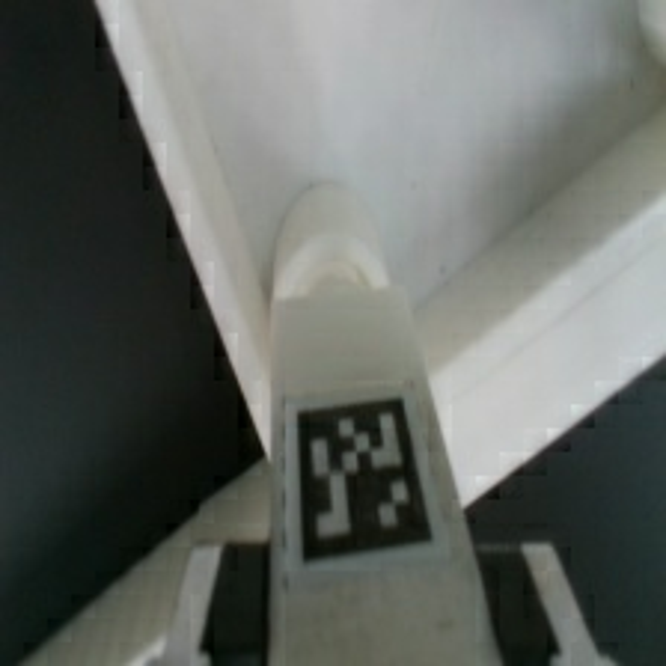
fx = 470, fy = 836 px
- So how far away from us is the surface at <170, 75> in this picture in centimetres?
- Maybe 11.4 centimeters.
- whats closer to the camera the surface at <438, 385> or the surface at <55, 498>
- I'd say the surface at <438, 385>.
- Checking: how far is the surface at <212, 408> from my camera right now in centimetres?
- About 15.5 centimeters.
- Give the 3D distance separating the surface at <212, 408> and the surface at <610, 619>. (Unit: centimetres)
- About 16.5 centimeters apart.
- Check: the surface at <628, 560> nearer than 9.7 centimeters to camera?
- Nope.
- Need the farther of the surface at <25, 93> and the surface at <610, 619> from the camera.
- That's the surface at <610, 619>.
